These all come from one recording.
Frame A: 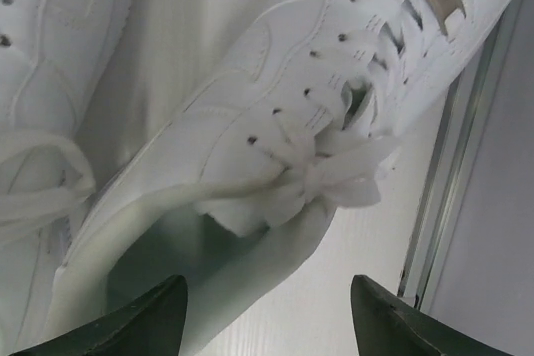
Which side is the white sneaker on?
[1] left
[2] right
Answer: [1]
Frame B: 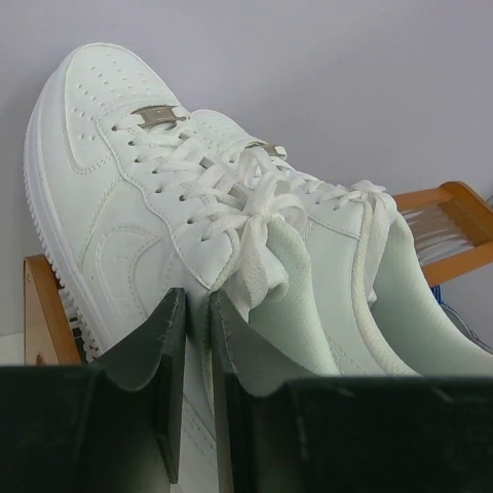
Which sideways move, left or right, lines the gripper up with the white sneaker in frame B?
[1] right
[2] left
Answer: [1]
